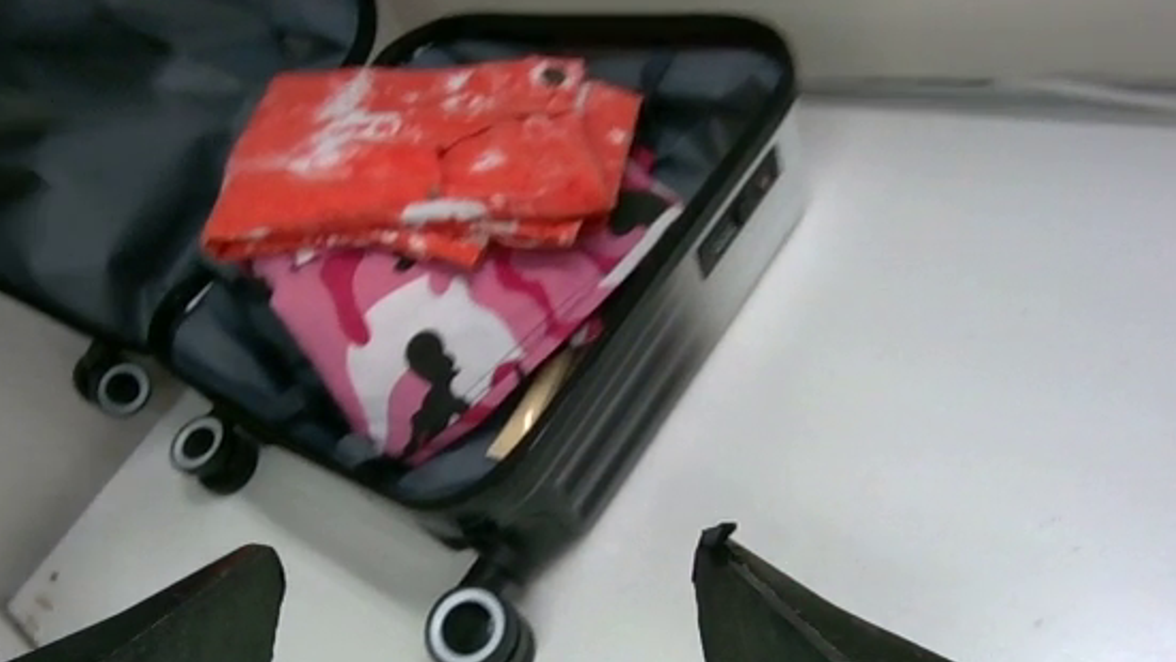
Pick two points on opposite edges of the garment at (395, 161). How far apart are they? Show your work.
Actual size ≈ 28.8 cm
Opposite edges: (229, 161), (624, 161)
Apparent size = 624 - 229 = 395 px
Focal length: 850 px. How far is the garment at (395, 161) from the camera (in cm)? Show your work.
Distance from the camera = focal length · actual size / apparent size = 850 · 28.8 / 395 = 62.0 cm
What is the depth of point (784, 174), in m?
0.544
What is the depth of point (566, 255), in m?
0.569
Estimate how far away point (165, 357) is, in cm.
68.0
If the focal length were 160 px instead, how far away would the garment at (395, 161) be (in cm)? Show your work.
Distance from the camera = focal length · actual size / apparent size = 160 · 28.8 / 395 = 11.7 cm
